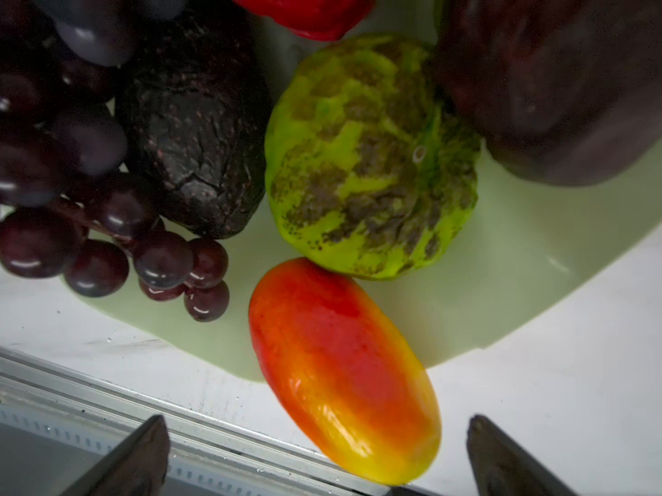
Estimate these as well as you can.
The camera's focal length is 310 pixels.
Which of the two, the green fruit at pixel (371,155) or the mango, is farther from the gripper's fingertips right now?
the green fruit
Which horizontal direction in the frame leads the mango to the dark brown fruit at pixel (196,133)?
left
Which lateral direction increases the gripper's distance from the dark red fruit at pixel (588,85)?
left
